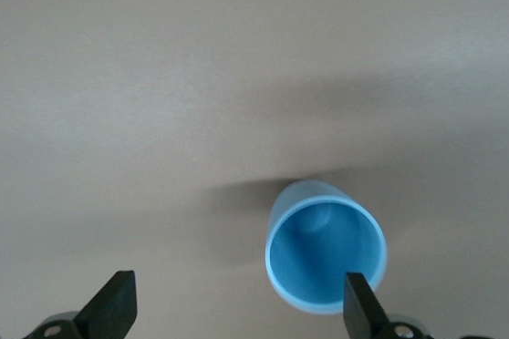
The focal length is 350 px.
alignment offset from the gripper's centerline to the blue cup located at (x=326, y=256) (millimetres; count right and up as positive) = (+63, -28)
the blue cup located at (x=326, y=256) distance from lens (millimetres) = 290
